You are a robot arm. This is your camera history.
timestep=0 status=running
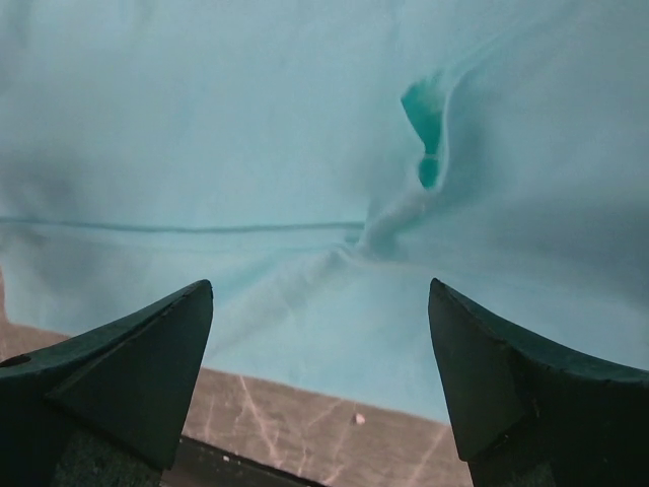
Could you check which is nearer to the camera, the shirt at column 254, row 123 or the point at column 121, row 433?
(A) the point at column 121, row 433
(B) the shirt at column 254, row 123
(A) the point at column 121, row 433
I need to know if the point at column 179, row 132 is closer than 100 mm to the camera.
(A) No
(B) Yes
(A) No
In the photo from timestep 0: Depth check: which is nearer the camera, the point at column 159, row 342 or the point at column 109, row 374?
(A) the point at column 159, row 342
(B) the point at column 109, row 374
(B) the point at column 109, row 374
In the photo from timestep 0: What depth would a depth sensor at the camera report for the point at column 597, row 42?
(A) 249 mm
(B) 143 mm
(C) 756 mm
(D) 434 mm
(B) 143 mm
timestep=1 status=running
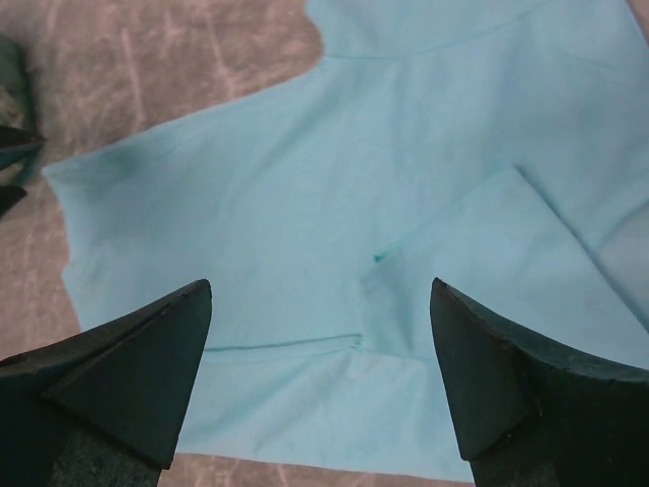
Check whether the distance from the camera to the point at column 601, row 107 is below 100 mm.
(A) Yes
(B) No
(B) No
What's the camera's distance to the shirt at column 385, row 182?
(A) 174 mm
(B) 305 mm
(B) 305 mm
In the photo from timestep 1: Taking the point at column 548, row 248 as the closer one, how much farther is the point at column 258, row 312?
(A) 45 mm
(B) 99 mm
(B) 99 mm
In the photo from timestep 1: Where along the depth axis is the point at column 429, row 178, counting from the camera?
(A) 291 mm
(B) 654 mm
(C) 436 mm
(A) 291 mm
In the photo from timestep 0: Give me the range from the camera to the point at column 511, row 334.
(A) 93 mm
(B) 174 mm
(A) 93 mm
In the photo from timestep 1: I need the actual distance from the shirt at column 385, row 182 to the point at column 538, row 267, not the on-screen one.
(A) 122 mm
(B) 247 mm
(A) 122 mm
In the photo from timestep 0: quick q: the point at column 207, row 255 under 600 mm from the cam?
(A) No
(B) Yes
(B) Yes
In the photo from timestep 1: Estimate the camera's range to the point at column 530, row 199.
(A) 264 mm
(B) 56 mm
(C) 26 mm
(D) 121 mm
(A) 264 mm
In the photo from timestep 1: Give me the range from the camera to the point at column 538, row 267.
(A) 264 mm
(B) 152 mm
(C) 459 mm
(A) 264 mm
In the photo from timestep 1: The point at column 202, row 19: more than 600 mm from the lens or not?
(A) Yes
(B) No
(B) No
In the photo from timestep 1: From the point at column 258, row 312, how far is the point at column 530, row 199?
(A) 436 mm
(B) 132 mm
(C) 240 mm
(C) 240 mm
